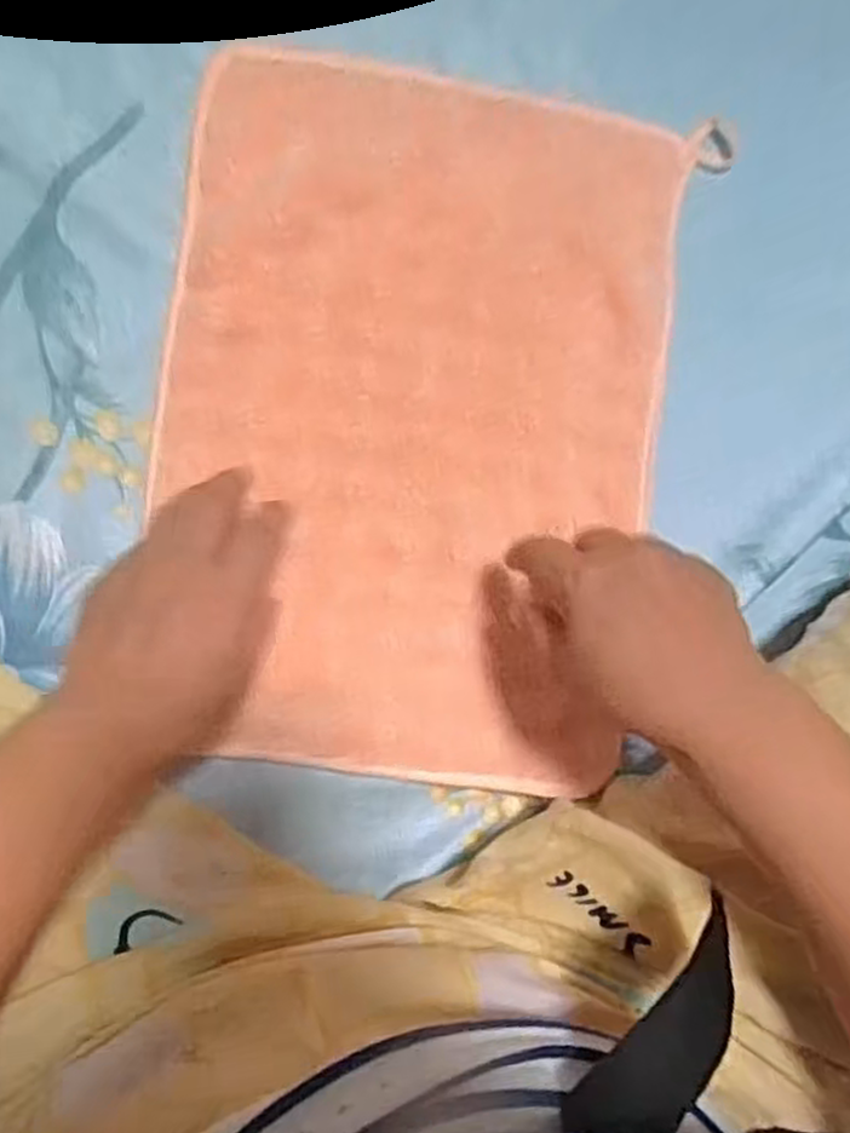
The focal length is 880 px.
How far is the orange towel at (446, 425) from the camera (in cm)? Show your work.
Edge pixels: (459, 81), (359, 769)
True size ~ 38.4 cm
Size in the image = sqrt((459 - 359)**2 + (769 - 81)**2) = 695 px
Distance = focal length * true size / size in the image = 880 * 38.4 / 695 = 48.6 cm
